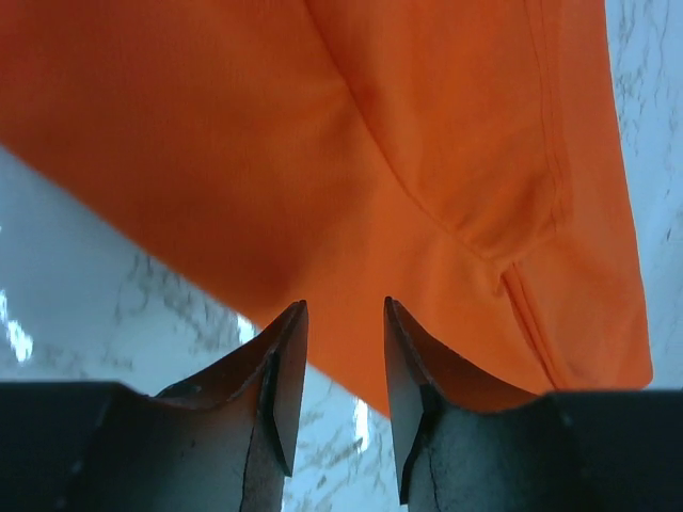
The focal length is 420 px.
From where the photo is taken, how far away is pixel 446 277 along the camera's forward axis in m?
0.22

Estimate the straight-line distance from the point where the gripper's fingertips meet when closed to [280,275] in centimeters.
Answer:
3.3

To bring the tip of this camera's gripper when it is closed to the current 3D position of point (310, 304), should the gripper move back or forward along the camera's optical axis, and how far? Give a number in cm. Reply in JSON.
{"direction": "forward", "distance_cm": 3.2}

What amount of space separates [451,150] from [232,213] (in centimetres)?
10.5

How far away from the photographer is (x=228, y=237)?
15.0cm

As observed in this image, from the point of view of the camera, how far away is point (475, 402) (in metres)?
0.07

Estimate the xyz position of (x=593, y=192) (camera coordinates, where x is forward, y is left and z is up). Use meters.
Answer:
(0.271, -0.161, 0.043)

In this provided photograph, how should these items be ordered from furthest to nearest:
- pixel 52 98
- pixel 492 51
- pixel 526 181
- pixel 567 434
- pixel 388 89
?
pixel 526 181 → pixel 492 51 → pixel 388 89 → pixel 52 98 → pixel 567 434

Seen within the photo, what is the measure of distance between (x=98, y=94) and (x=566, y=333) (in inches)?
13.05

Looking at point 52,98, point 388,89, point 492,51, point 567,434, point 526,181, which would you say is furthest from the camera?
point 526,181

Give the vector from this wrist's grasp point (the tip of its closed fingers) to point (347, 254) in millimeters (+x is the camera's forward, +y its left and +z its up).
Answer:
(30, -2, 20)

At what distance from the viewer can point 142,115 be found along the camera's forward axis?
12.2 cm

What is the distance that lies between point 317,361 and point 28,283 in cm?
11.7

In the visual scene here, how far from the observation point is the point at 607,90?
238mm

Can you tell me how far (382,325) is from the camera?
207 mm

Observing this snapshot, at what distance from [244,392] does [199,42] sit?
4.06 inches

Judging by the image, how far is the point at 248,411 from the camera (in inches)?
2.56

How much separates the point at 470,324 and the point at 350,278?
95 millimetres

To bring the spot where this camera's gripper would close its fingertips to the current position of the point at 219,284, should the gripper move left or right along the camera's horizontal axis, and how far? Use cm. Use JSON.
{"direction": "left", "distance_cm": 4.6}

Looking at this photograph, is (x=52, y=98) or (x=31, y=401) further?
(x=52, y=98)

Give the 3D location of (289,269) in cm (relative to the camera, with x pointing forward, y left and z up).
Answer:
(16.9, 2.3, -0.5)

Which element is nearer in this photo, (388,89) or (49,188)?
(49,188)

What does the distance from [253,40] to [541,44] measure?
0.14 meters

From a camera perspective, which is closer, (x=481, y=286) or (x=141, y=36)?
(x=141, y=36)

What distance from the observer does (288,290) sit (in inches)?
6.81

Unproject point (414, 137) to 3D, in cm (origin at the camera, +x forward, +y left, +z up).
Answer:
(17.7, -2.8, 5.1)

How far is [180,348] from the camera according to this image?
157 millimetres
